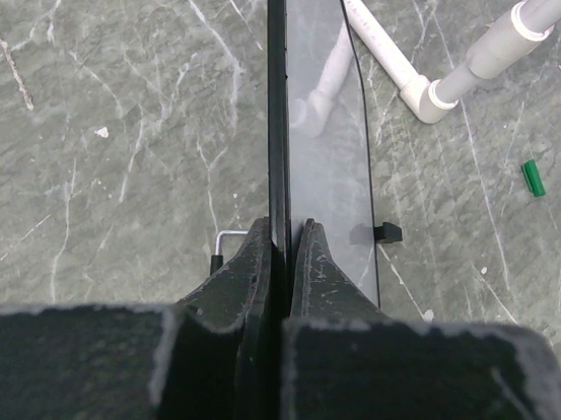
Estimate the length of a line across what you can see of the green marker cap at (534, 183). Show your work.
Actual size ≈ 4.0 cm
Edges: (526, 162), (539, 196)
Size in pixels = sqrt((539 - 526)^2 + (196 - 162)^2) = 36 px
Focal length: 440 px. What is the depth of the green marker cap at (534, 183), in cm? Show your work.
Distance = focal length * actual size / size in pixels = 440 * 4.0 / 36 = 48.9 cm
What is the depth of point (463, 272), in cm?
44.4
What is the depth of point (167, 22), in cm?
45.3
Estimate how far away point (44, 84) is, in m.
0.408
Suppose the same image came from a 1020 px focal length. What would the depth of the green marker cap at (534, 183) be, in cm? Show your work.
Distance = focal length * actual size / size in pixels = 1020 * 4.0 / 36 = 113.3 cm
